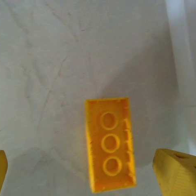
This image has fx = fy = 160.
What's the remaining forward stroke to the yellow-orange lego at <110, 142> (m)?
0.020 m

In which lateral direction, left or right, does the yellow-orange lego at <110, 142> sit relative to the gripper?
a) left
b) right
b

